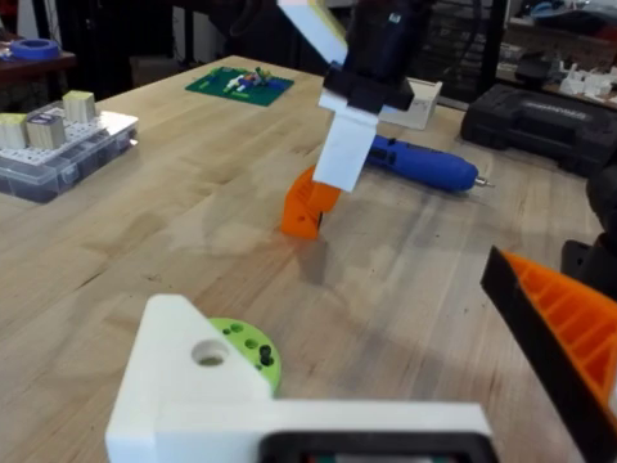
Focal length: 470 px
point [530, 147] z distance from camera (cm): 75
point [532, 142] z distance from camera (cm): 74
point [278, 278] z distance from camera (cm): 43
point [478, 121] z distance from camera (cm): 76
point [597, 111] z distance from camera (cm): 79
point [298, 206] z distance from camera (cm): 47
